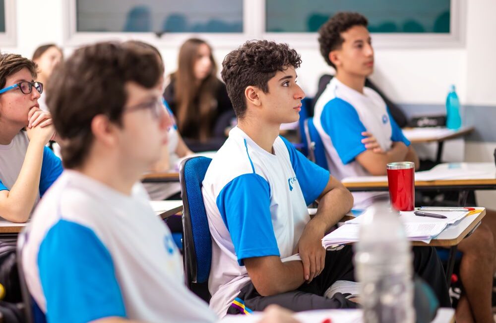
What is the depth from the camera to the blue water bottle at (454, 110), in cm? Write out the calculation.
Opposite edges: (452, 84), (454, 130)
True span across the line of sight ~ 34.8 cm
Span in the image = sqrt((454 - 452)**2 + (130 - 84)**2) = 46 px
Focal length ~ 620 px
Depth = focal length * true span / span in the image = 620 * 34.8 / 46 = 469.0 cm
